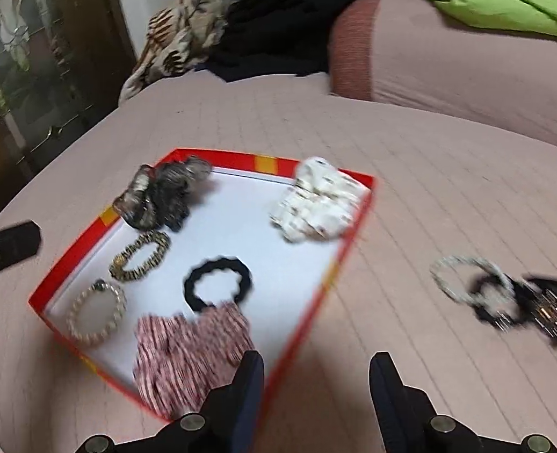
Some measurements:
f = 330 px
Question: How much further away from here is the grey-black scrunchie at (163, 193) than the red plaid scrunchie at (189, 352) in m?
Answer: The grey-black scrunchie at (163, 193) sits 0.109 m further back.

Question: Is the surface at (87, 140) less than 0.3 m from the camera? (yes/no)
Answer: No

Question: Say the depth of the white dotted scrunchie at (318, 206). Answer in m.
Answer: 0.269 m, roughly.

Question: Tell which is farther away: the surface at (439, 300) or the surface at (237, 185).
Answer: The surface at (237, 185) is the farther one.

